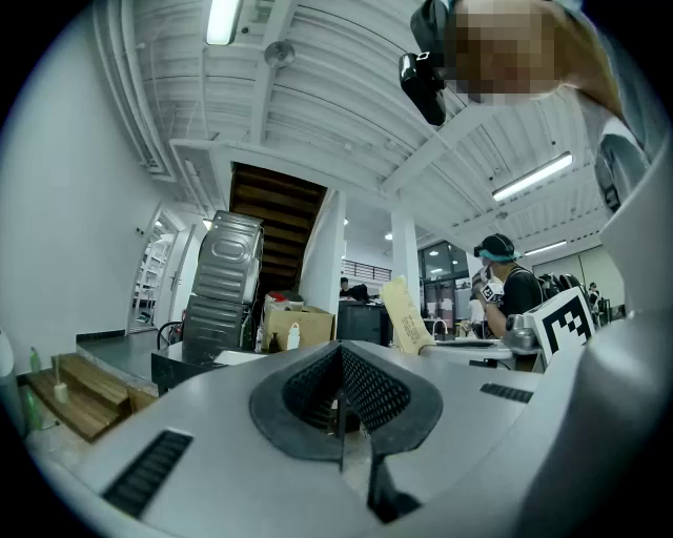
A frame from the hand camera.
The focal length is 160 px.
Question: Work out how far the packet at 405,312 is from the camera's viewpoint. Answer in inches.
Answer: 7.4 inches

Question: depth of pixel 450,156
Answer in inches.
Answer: 57.0 inches

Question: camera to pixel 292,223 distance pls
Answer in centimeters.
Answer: 234.5 centimeters

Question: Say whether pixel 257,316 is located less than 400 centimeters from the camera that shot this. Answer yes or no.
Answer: Yes

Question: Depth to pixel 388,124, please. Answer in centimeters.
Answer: 125.3 centimeters

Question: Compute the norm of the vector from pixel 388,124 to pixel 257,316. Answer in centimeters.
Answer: 299.9 centimeters

